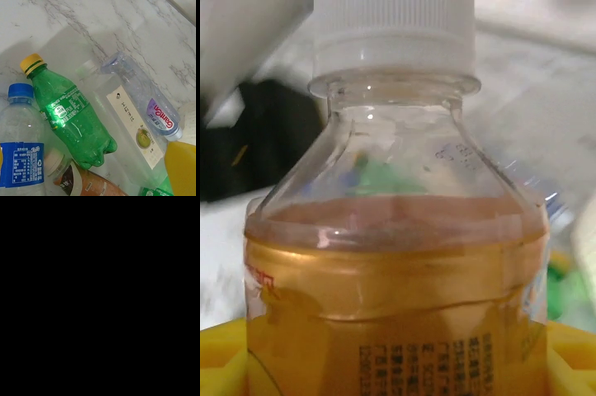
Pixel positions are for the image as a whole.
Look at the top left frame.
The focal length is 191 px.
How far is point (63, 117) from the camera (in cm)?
22.1
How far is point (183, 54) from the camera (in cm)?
45.1
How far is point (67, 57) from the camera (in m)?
0.30
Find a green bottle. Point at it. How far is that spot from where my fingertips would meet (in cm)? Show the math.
Where the fingertips would meet: at (83, 150), depth ~ 9.5 cm
Green bottle: at (70, 118), depth ~ 22.2 cm
Ahead = object depth - fingertip depth = 22.2 - 9.5 = 12.7 cm
Right of the fingertips ~ -1.4 cm
Down from the fingertips ~ 0.3 cm
Total distance = sqrt(ahead**2 + right**2 + down**2) = sqrt(12.7**2 + (-1.4)**2 + 0.3**2) = 12.8 cm
